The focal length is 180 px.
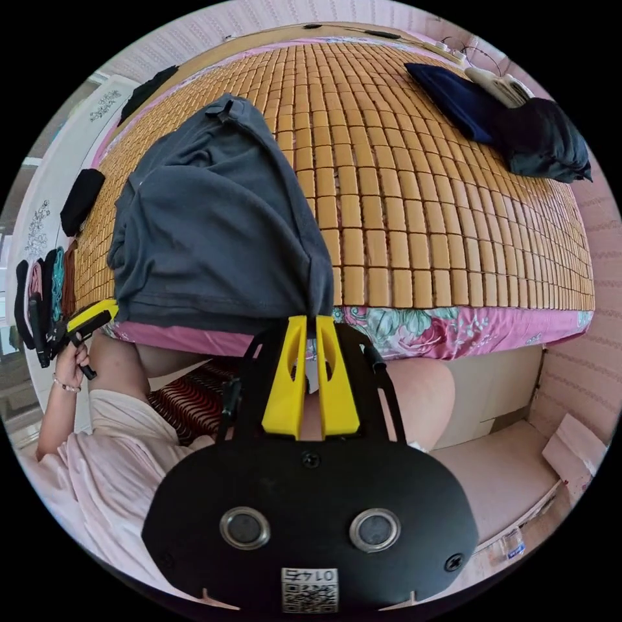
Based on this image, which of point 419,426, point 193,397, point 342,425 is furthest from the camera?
point 193,397

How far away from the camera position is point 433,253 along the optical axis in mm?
183

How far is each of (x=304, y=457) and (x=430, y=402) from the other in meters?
0.21

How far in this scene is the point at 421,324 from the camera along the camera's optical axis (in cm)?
19.8

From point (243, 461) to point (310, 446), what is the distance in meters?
0.02

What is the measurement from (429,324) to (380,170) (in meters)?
0.21

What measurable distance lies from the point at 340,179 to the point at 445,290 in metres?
0.19

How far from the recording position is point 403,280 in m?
0.19

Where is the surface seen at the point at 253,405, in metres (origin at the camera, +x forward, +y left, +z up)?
(0.065, 0.022, -0.034)

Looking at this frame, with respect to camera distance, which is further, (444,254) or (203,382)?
(203,382)

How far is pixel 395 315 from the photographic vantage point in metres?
0.20

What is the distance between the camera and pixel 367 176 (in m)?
0.18

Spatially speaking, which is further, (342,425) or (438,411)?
(438,411)

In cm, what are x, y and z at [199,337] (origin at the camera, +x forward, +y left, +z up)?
(26.3, 17.9, -3.1)

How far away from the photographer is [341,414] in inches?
2.45

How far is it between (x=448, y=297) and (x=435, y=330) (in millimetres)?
44

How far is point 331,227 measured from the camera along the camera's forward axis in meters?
0.20

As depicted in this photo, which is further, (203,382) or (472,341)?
(203,382)

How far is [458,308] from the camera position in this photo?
18.3 centimetres

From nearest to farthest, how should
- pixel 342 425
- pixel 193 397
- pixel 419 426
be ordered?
pixel 342 425 → pixel 419 426 → pixel 193 397

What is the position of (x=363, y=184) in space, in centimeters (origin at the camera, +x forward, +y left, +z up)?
(18.6, -6.8, 16.6)

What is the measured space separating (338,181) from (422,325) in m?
0.21

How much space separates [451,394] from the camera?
198mm
